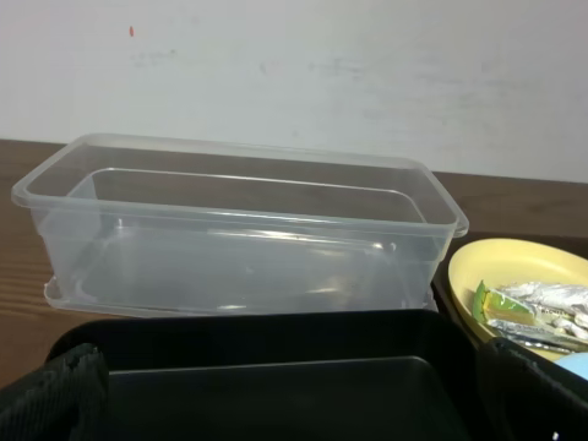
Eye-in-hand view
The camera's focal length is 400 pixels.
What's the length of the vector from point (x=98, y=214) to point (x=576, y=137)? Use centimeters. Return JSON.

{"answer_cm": 65.4}

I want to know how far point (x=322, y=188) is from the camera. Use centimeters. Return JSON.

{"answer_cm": 39.3}

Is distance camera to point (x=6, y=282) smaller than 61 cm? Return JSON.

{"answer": true}

